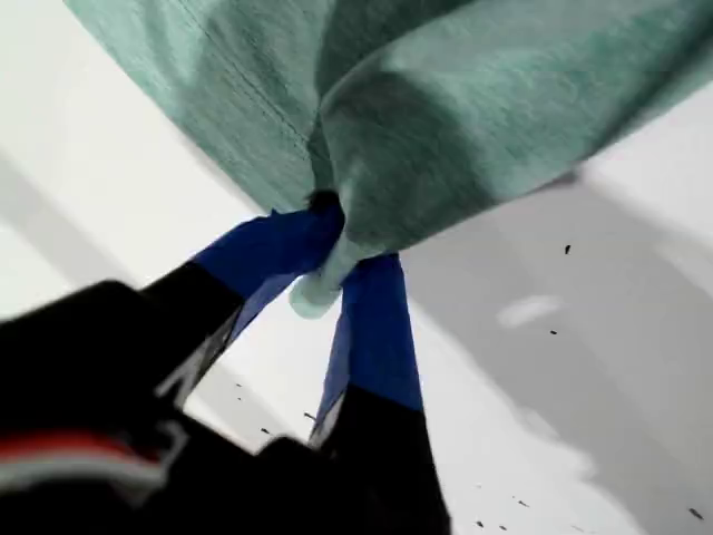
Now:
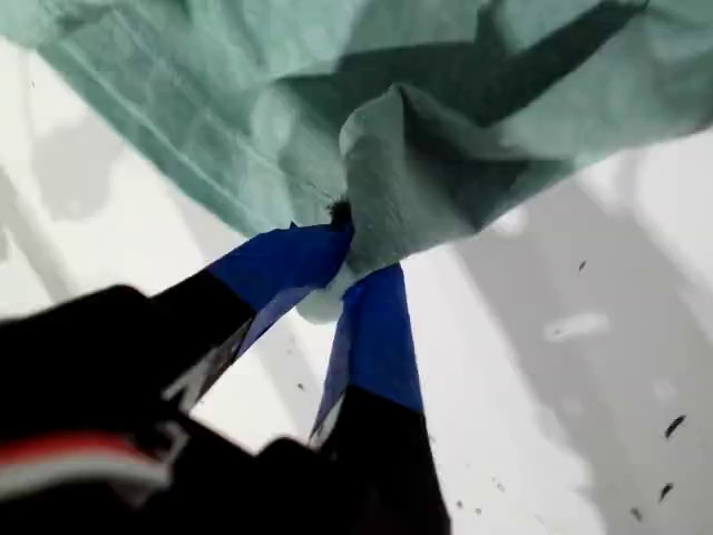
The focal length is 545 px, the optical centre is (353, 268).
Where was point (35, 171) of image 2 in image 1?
out of view
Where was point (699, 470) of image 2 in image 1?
out of view
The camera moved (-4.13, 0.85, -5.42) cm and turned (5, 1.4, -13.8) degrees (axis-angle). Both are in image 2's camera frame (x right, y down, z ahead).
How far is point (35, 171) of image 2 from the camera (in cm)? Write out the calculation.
Same point in image 1: out of view, so can't triangulate
Estimated depth ≈ 27.4 cm
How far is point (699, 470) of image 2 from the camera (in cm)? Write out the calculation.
Same point in image 1: out of view, so can't triangulate
Estimated depth ≈ 18.9 cm
